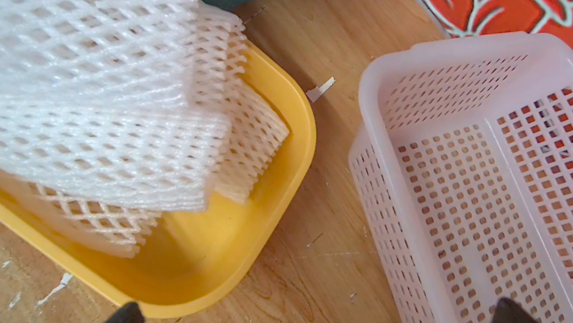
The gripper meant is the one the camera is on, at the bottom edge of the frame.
Looking at the image, does the yellow tray at [203, 286] sit to the right of the end effector?
A: No
B: Yes
A: No
In image terms, is the white perforated basket at [545, 187] left of the end effector?
A: Yes
B: No
B: No
